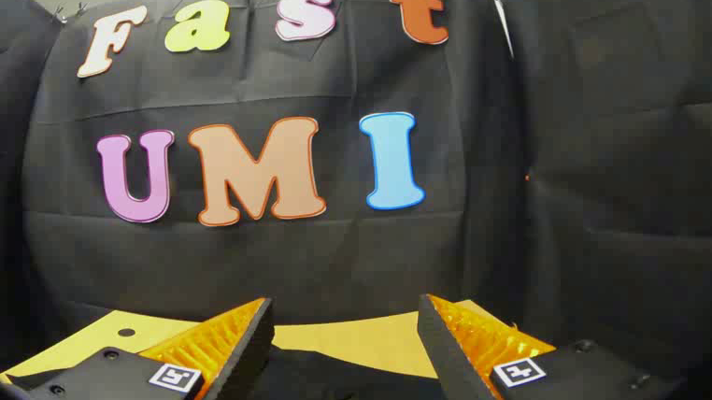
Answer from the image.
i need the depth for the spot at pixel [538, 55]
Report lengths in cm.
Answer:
The z-distance from the camera to the spot at pixel [538, 55] is 81.4 cm.
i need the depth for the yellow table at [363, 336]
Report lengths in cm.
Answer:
The z-distance from the camera to the yellow table at [363, 336] is 70.7 cm.
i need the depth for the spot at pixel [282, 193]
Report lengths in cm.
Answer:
The z-distance from the camera to the spot at pixel [282, 193] is 80.1 cm.
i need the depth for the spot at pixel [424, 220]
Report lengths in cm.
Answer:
The z-distance from the camera to the spot at pixel [424, 220] is 86.5 cm.
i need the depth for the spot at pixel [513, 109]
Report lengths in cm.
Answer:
The z-distance from the camera to the spot at pixel [513, 109] is 92.6 cm.
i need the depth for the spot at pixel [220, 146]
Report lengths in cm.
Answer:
The z-distance from the camera to the spot at pixel [220, 146] is 76.6 cm.
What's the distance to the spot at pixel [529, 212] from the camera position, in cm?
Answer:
Along the camera's viewing axis, the spot at pixel [529, 212] is 95.2 cm out.
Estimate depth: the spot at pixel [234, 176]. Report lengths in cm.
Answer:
In camera coordinates, the spot at pixel [234, 176] has a depth of 77.6 cm.
